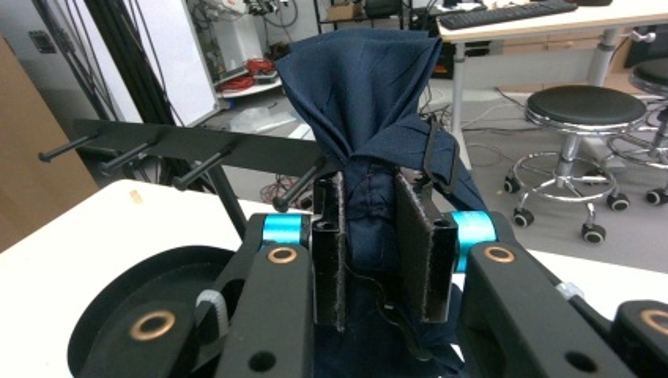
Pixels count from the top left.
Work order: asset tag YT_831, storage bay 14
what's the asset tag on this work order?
YT_831
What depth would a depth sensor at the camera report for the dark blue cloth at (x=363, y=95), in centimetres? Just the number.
11.9
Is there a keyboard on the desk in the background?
Yes, a black one is on the desk.
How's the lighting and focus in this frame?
It's evenly lit indoors and reasonably sharp, a little soft in the background.
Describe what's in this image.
A black gripper with padded jaws is holding a gathered piece of dark fabric over a white table, with a rack of pegs, a desk and wheeled stools behind it.
